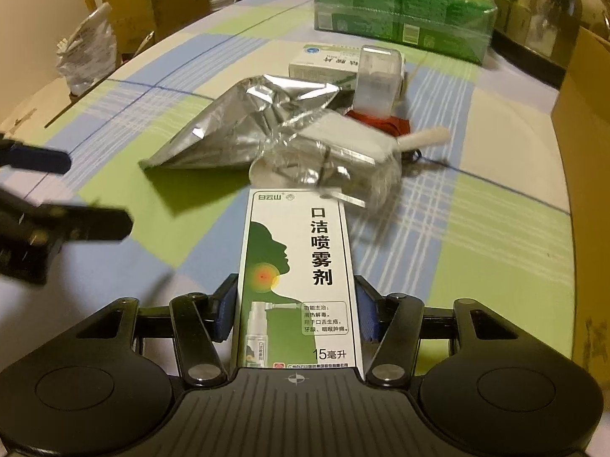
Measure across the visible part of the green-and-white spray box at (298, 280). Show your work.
Real size ≈ 4.7 cm
Endpoints: (239, 279), (353, 281)
Size in the image = √((353 − 239)² + (281 − 279)²) = 114 px
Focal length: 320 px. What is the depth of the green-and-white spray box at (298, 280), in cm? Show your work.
Distance from the camera = focal length × real size ÷ size in the image = 320 × 4.7 ÷ 114 = 13.2 cm
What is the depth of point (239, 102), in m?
0.224
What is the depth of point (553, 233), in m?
0.183
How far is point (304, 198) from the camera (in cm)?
16.9
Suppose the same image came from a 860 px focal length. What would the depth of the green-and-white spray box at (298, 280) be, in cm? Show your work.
Distance from the camera = focal length × real size ÷ size in the image = 860 × 4.7 ÷ 114 = 35.5 cm
